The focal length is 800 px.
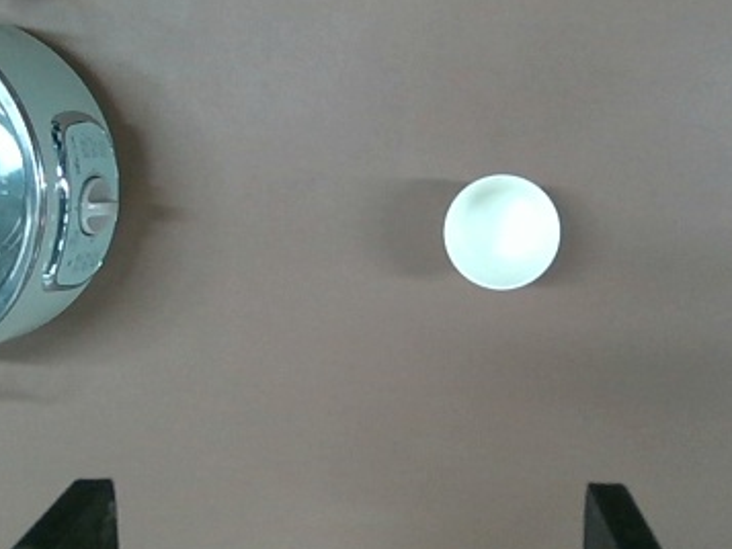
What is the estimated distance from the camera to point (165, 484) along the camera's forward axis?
668 millimetres

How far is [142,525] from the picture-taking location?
26.62 inches

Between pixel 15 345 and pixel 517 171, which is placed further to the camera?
pixel 15 345

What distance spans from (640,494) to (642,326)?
0.449ft

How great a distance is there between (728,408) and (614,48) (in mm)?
296

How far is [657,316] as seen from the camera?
612 millimetres

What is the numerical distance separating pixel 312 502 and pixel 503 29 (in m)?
0.405

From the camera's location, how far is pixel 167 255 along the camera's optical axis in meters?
0.637

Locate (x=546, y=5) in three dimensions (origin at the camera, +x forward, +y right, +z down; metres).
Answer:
(0.581, 0.136, -0.203)

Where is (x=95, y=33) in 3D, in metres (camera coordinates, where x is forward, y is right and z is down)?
(0.613, -0.209, -0.187)

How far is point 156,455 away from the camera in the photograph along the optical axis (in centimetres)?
66.5

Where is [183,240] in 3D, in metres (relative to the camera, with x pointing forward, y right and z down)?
(0.634, -0.144, -0.027)

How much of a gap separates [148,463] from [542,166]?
39.8cm

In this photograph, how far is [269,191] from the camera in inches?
24.49

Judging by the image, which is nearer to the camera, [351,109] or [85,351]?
[351,109]

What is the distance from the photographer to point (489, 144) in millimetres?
602

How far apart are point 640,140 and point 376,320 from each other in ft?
0.810

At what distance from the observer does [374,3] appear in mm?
592

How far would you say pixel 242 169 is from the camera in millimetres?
621

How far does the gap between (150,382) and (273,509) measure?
0.472ft
